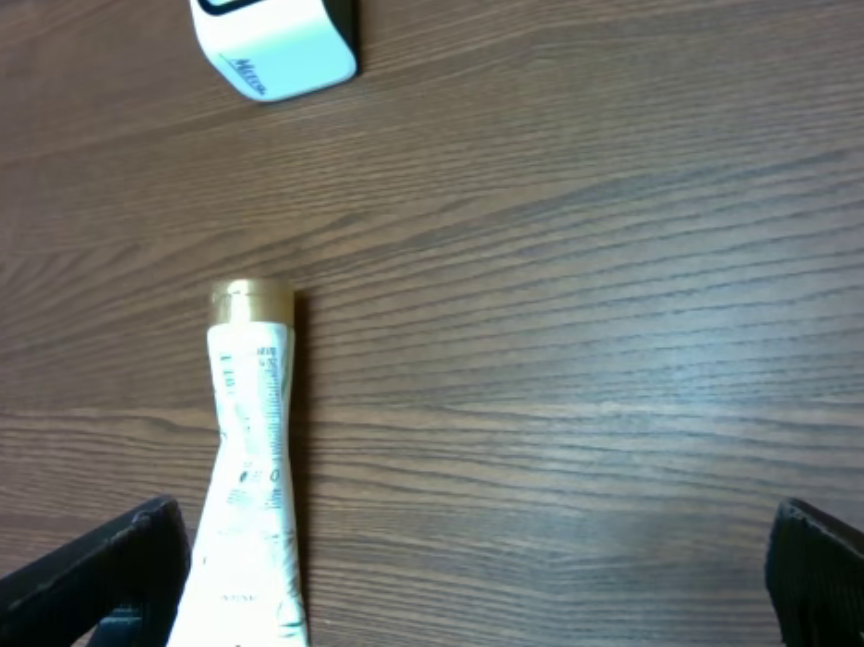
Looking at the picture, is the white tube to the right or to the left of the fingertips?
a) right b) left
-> b
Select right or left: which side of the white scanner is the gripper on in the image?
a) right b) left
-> a
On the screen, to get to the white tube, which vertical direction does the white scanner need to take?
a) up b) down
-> b
